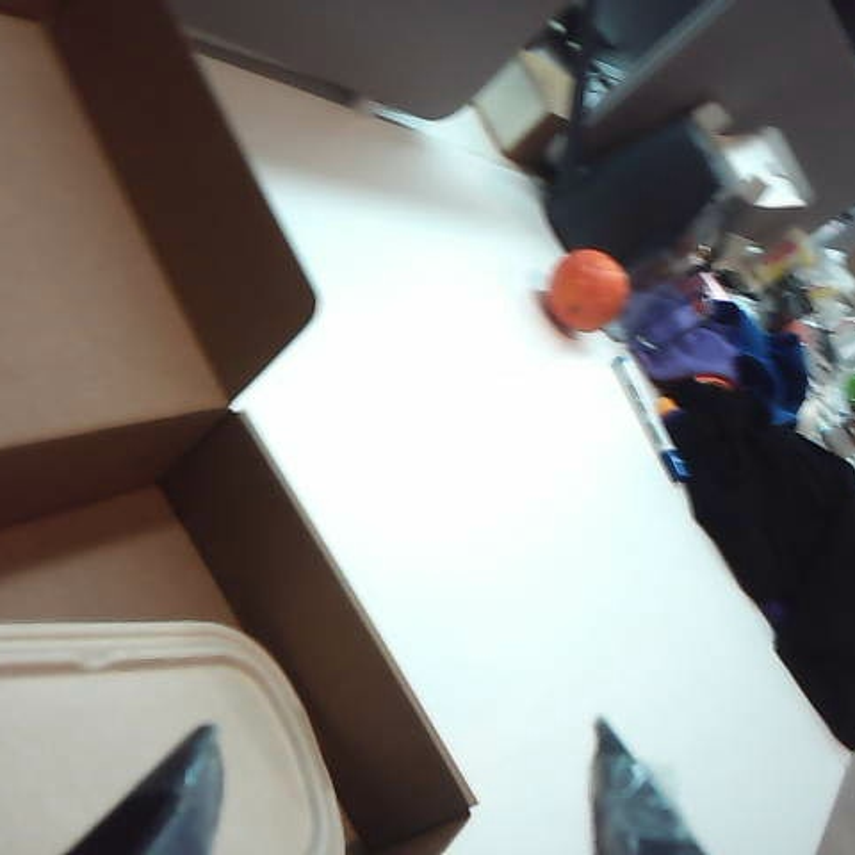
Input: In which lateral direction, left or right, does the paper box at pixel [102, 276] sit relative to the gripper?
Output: left
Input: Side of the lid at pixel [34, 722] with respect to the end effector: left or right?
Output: left
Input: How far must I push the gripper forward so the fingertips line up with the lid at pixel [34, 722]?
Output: 96 millimeters
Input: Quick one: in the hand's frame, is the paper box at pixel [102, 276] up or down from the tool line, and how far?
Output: down 22 millimeters
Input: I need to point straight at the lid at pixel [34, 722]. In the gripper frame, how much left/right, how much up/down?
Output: left 120 millimeters and down 106 millimeters
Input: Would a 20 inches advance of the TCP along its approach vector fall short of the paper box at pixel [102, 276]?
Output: no
